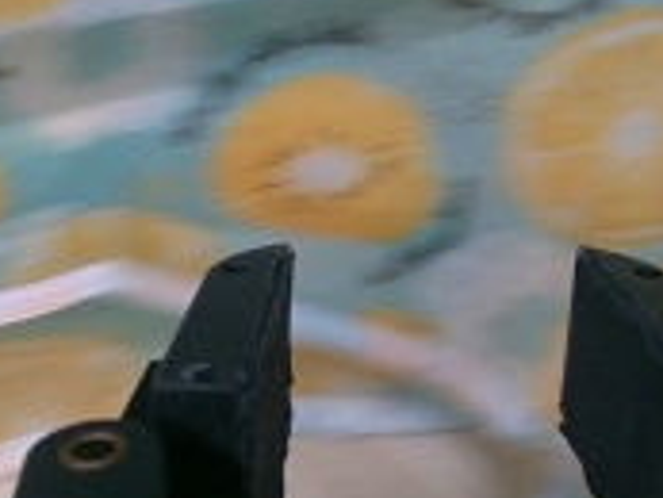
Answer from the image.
**Question:** depth of the spot at (396, 109)
Measure in m. Reply in plain English.
**Answer:** From the viewpoint of this photo, the spot at (396, 109) is 0.196 metres away.

**Question:** depth of the spot at (216, 438)
Measure in m. Reply in plain English.
**Answer:** From the viewpoint of this photo, the spot at (216, 438) is 0.072 metres away.

**Question:** depth of the spot at (216, 354)
Measure in m. Reply in plain English.
**Answer:** From the viewpoint of this photo, the spot at (216, 354) is 0.078 metres away.

**Question:** depth of the spot at (320, 224)
Measure in m. Reply in plain English.
**Answer:** From the viewpoint of this photo, the spot at (320, 224) is 0.185 metres away.

**Question:** depth of the spot at (44, 342)
Measure in m. Reply in plain English.
**Answer:** From the viewpoint of this photo, the spot at (44, 342) is 0.178 metres away.

